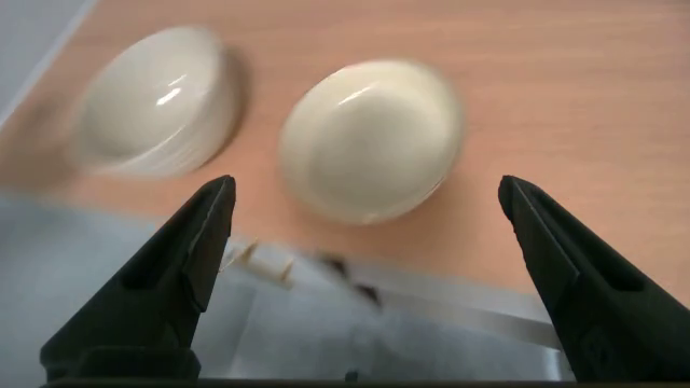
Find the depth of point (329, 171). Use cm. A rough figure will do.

About 30cm from the camera.

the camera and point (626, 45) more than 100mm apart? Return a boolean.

true

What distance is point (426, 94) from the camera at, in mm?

About 300mm from the camera.

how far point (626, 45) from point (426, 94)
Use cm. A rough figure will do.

Around 16cm, point to point.

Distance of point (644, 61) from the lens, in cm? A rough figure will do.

Roughly 27cm.

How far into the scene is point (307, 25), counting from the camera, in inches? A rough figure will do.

Roughly 16in from the viewpoint.

